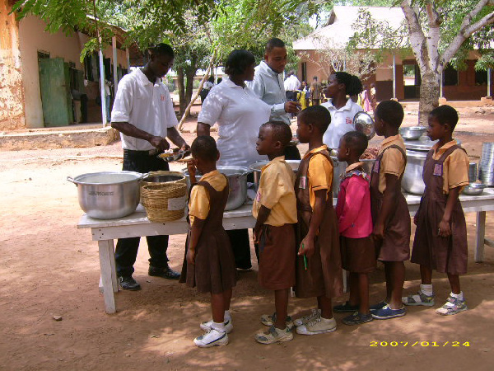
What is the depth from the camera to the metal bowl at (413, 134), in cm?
407.4
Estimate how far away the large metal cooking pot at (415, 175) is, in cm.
355.3
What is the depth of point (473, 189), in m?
3.62
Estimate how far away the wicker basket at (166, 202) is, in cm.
311.5
